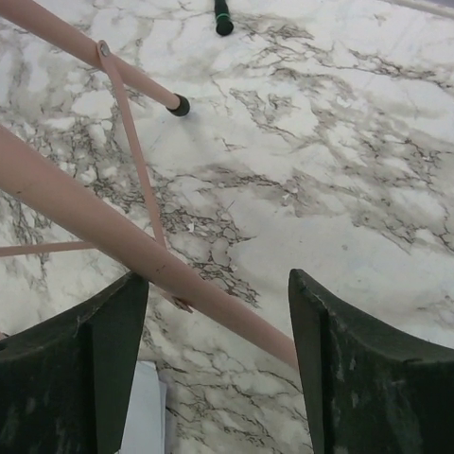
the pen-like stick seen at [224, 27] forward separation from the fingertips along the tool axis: 34.5 centimetres.
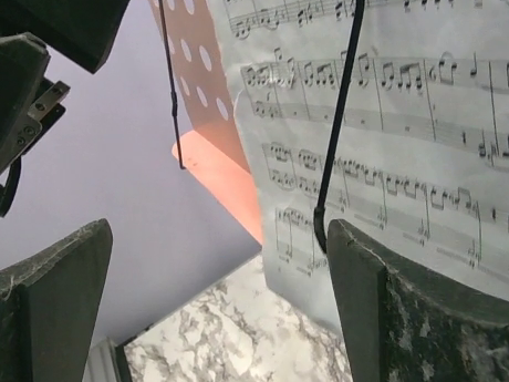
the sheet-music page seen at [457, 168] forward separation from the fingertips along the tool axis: 1.2 centimetres.
